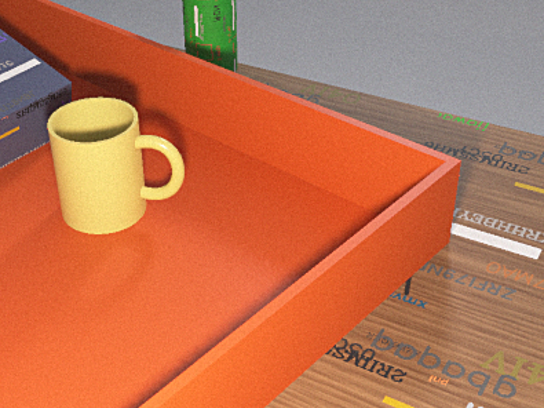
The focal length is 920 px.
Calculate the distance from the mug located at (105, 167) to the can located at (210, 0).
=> 10.1 inches
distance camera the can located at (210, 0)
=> 34.4 inches
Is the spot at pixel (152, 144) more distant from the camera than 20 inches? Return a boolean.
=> True
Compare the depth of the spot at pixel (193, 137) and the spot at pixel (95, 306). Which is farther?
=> The spot at pixel (193, 137)
